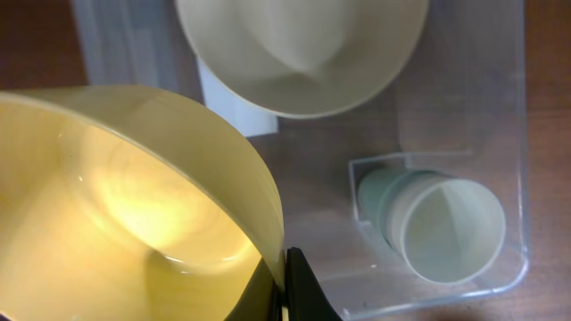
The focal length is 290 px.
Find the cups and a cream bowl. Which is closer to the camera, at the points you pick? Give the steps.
Cups: pixel (446, 227), depth ≈ 20.3 cm
Cream bowl: pixel (303, 49), depth ≈ 28.8 cm
Compare the depths: 20.3 < 28.8
Closer to the camera: cups
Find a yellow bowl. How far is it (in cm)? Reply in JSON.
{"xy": [116, 205], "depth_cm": 13.7}
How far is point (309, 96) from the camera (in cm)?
27.0
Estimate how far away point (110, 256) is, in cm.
13.7
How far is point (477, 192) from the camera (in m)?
0.202
